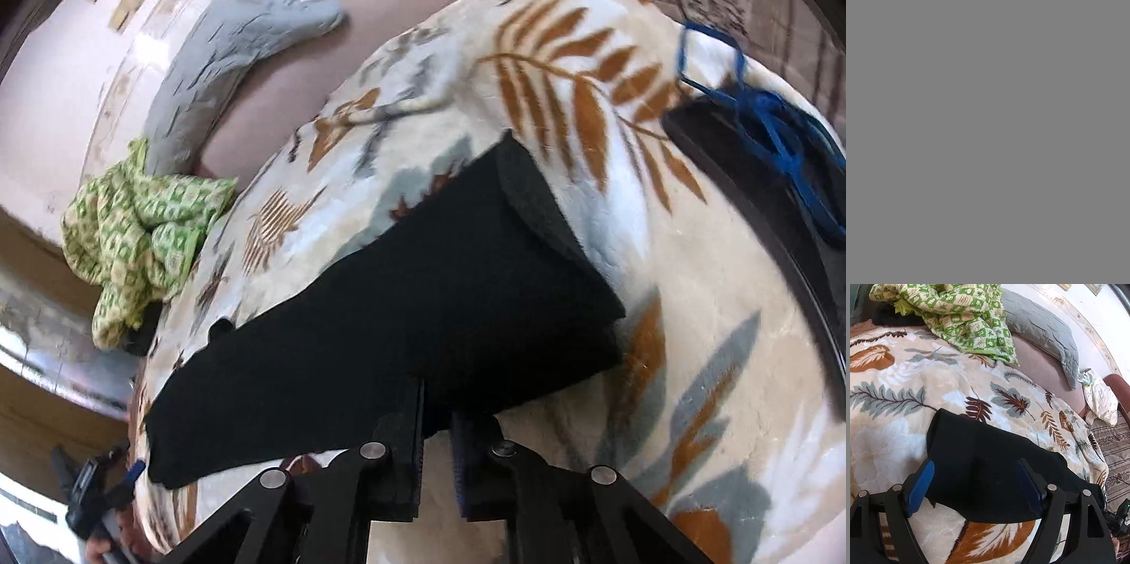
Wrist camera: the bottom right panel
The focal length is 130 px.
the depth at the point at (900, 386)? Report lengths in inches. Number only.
7.1

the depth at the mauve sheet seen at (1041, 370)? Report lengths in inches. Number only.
23.4

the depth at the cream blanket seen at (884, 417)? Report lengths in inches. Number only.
5.4

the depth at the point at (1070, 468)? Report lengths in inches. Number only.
13.4

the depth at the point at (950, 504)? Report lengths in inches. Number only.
4.9

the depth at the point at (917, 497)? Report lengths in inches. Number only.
2.6

